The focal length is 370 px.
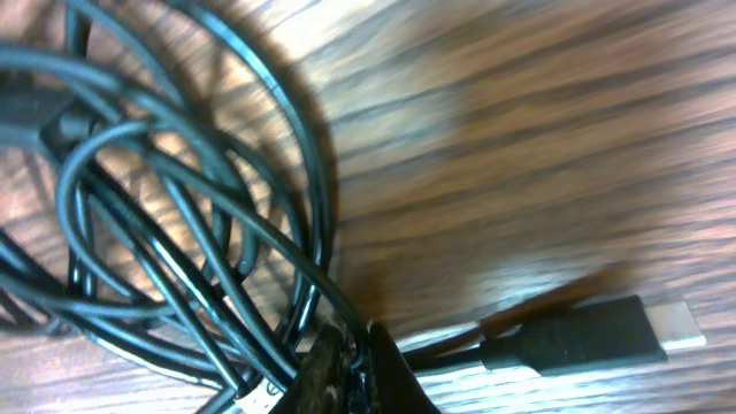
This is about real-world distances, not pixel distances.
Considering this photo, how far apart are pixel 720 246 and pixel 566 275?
27mm

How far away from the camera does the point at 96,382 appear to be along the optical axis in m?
0.147

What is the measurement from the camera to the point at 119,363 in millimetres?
137

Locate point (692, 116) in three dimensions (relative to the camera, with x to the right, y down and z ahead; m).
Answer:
(0.056, -0.015, 0.064)

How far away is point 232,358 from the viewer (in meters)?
0.104

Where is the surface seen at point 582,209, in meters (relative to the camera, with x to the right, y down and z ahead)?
(0.044, 0.001, 0.074)

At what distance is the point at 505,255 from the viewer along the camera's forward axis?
0.082 metres

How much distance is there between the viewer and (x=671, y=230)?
71mm

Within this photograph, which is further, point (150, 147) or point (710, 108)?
point (150, 147)

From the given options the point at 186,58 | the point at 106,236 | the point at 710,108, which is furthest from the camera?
the point at 106,236

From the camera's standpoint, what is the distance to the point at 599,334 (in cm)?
7.6

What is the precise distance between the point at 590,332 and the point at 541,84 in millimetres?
51

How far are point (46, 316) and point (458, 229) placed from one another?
151 mm

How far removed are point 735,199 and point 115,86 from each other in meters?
0.127

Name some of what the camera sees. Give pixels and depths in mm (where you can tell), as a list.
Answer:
- cables (173, 230)
- black plug (581, 334): 78 mm

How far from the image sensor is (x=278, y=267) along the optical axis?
3.94 inches

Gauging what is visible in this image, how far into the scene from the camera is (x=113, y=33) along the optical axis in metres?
0.085

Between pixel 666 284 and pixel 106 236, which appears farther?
pixel 106 236
